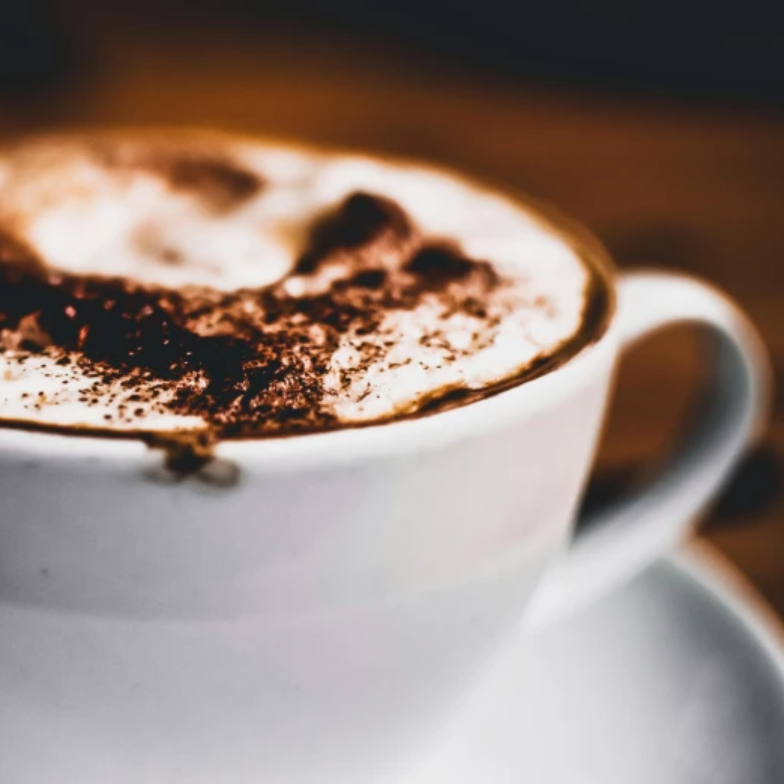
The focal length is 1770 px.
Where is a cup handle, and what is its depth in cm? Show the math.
Position in the image: (694, 449)
Edges: (571, 612), (727, 299)
Apparent span = √((727 − 571)² + (612 − 299)²) = 350 px
Physical span ≈ 4.5 cm
Distance = focal length × physical span / apparent span = 1770 × 4.5 / 350 = 22.8 cm
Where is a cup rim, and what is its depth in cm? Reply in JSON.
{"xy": [232, 446], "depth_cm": 17.0}
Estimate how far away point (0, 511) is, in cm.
17.5
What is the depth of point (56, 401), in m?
0.177
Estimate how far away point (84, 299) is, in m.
0.197
